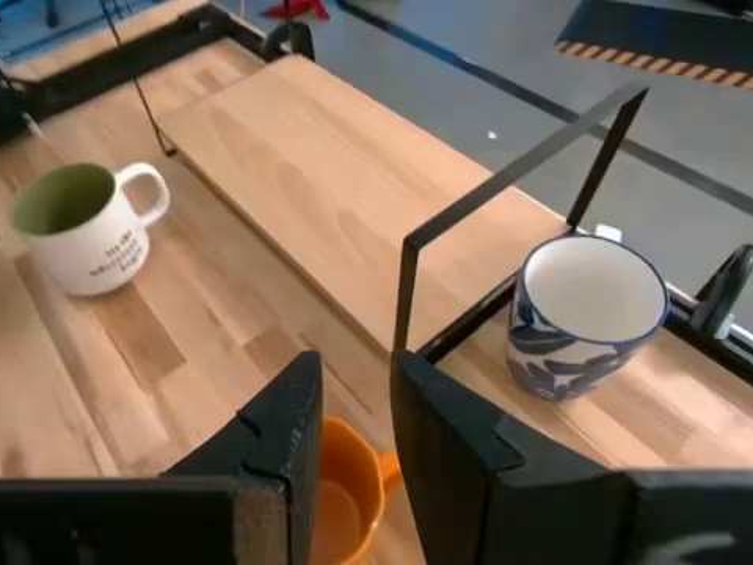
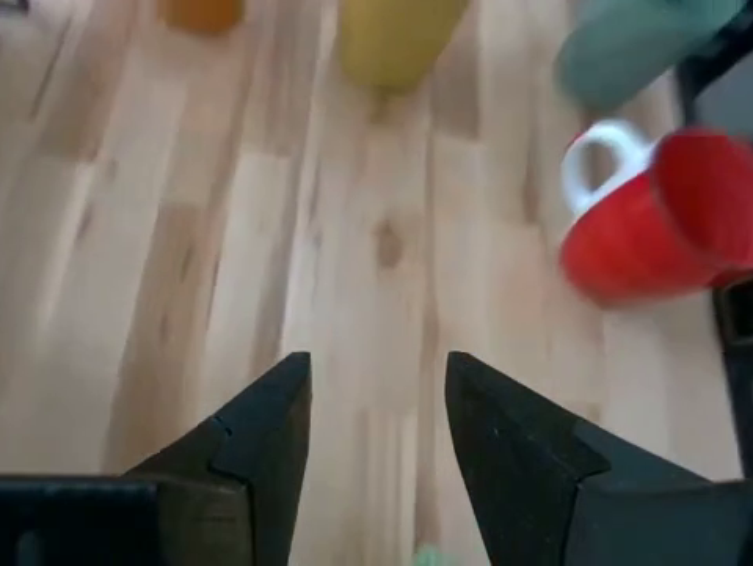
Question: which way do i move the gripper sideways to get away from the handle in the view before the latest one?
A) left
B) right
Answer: B)

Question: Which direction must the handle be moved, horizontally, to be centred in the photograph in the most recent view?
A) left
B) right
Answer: A)

